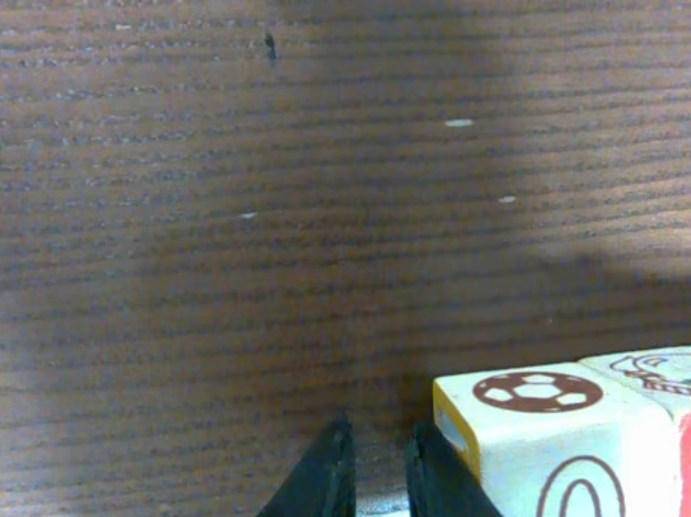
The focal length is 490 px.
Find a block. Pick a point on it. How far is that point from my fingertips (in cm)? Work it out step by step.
Where the fingertips would meet: at (378, 445), depth ≈ 9.5 cm
Block: at (563, 439), depth ≈ 7.4 cm
Forward = object depth − fingertip depth = 7.4 − 9.5 = -2.1 cm
Right of the fingertips ≈ 2.8 cm
Down from the fingertips ≈ -0.8 cm
Straight-line distance = √(forward² + right² + down²) = √((-2.1)² + 2.8² + (-0.8)²) = 3.6 cm
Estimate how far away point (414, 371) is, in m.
0.098
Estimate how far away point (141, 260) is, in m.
0.090
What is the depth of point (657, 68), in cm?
10.0
